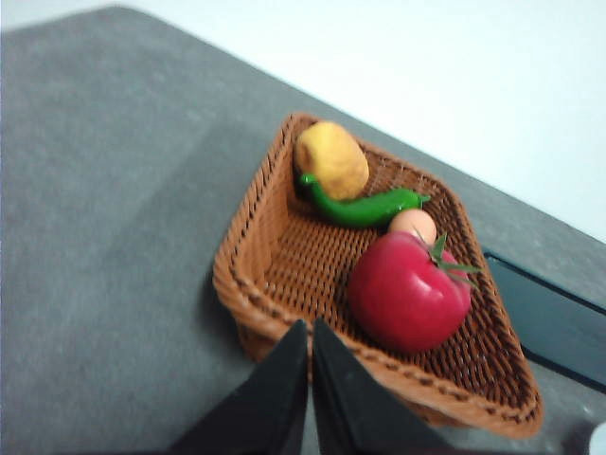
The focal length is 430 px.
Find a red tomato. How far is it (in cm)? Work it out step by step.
Pixel: (407, 303)
Edges: (361, 257), (448, 336)
Apparent size = sqrt((448 - 361)^2 + (336 - 257)^2) = 118 px
True size ≈ 7.3 cm
Depth = focal length * true size / apparent size = 430 * 7.3 / 118 = 26.6 cm
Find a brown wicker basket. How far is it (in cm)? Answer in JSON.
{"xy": [285, 263], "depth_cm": 32.2}
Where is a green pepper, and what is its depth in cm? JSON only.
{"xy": [373, 210], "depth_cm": 39.4}
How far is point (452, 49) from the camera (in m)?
0.656
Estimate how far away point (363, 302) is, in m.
0.274
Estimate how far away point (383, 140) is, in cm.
69.9
